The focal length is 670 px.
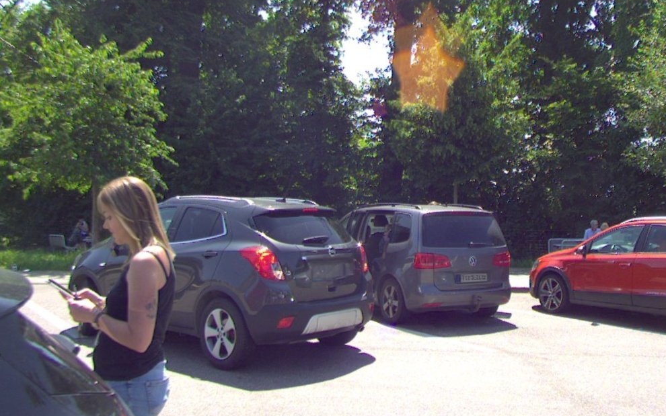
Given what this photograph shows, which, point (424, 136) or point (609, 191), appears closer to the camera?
point (424, 136)

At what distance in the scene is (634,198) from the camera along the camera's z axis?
893 inches

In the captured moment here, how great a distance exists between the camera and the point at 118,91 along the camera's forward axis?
772 inches

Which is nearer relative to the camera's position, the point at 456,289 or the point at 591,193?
the point at 456,289

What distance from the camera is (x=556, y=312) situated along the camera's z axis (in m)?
9.91

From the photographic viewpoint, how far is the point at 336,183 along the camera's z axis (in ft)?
101

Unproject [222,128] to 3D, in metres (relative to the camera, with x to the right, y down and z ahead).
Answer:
(-4.38, -3.06, 27.14)

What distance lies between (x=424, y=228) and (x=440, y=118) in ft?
31.0

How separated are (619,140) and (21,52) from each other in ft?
80.1

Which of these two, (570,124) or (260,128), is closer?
(570,124)

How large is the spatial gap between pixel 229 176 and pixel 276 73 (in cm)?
458

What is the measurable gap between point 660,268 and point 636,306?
0.62 meters

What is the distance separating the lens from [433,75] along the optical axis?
18.0 meters

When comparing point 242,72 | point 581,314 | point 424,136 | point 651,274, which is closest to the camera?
point 651,274

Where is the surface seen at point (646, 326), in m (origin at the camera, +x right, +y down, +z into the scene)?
(4.17, 1.52, 8.61)

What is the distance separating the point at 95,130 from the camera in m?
18.2

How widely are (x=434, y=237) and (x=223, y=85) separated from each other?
19706 mm

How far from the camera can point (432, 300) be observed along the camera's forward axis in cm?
865

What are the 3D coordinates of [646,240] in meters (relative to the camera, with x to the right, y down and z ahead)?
(4.28, 0.43, 8.83)

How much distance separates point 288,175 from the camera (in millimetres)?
27896

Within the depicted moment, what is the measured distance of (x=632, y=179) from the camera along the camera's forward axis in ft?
74.9

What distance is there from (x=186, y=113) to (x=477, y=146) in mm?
13974

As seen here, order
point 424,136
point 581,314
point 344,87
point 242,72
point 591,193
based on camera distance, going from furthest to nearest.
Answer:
point 242,72 > point 344,87 > point 591,193 > point 424,136 > point 581,314
